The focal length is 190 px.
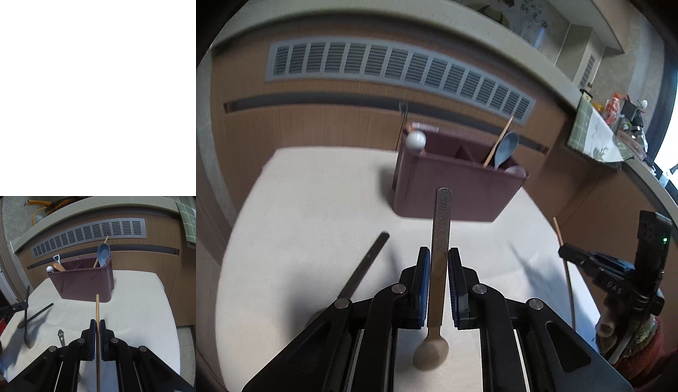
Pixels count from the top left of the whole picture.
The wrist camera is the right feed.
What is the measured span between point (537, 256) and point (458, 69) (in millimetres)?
373

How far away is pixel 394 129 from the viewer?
34.3 centimetres

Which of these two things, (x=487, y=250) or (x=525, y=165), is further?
(x=525, y=165)

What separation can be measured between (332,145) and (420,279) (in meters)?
0.346

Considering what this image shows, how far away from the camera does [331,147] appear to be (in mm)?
319

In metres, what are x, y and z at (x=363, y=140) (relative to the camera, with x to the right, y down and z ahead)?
(-0.149, -0.128, 0.338)

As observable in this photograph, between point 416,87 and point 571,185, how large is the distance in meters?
0.759

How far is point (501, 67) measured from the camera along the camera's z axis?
29.0 centimetres

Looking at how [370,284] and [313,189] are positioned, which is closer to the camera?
[370,284]

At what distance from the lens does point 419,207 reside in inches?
9.79

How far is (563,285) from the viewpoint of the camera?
25.1 cm

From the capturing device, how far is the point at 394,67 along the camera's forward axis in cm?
25.2

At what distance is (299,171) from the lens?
24.6 centimetres

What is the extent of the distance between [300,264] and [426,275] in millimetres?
159

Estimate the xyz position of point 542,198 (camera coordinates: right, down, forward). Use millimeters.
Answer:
(426, -19, 669)

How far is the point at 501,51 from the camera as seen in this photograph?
0.246 metres

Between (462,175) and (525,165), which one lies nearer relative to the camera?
(462,175)
